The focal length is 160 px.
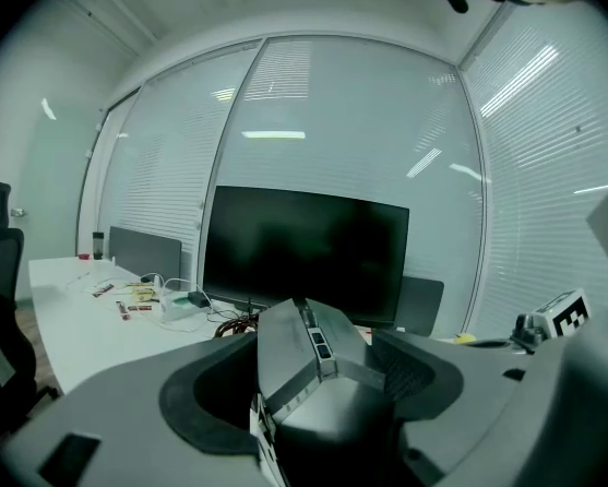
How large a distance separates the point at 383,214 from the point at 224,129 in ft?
2.687

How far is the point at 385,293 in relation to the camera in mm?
432

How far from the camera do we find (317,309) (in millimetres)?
96

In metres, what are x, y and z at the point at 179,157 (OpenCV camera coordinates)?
(-0.649, -0.451, 0.708)

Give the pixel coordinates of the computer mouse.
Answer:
[319,406]

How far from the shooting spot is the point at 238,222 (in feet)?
1.586

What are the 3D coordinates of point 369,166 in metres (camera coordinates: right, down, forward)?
(0.257, -0.312, 0.600)

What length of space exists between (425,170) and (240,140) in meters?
0.820

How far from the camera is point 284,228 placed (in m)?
0.469

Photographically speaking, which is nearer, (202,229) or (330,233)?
(330,233)

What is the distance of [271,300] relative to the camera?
46.4 cm

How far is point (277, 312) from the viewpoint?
0.099 m

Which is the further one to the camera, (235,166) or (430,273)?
(235,166)

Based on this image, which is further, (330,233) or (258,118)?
(258,118)

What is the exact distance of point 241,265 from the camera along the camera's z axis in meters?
0.476

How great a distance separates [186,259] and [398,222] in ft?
2.875

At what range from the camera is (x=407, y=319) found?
51.2 centimetres

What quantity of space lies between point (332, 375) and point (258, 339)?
0.042m
